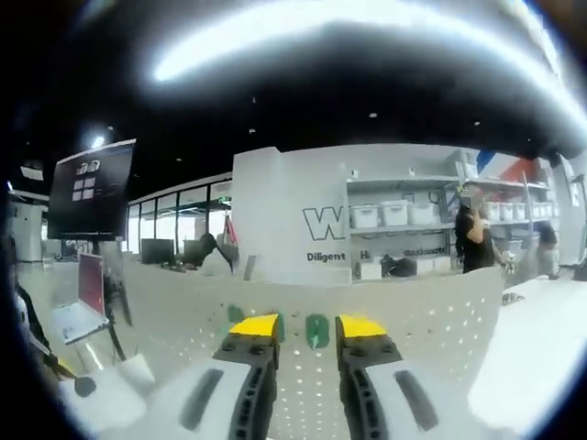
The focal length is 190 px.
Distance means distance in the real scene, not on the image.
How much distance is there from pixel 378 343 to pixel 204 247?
2.31 m

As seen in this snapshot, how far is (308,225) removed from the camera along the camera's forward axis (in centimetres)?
277.4

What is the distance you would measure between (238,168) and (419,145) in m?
2.90

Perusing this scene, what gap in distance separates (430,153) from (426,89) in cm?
114.9

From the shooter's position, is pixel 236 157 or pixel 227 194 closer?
pixel 236 157

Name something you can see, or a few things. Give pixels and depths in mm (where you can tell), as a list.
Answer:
- laptop (81, 307)
- dark monitor (92, 188)
- plate (422, 330): 165 mm
- green hook (316, 330): 193 mm

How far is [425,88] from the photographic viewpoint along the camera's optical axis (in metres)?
1.49

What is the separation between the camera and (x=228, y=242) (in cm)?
266.2

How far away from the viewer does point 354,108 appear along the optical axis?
202.9 centimetres

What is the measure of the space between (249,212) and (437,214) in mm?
2804

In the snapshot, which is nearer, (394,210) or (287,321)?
(287,321)

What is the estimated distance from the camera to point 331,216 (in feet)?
8.88

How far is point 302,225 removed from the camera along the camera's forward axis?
110.07 inches

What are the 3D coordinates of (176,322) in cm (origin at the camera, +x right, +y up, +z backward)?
(-21.7, -16.4, -24.5)

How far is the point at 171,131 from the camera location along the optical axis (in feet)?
6.93

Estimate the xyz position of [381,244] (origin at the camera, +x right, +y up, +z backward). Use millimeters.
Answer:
(1000, -250, -2413)

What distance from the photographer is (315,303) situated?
7.67 inches

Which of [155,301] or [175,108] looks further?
[175,108]
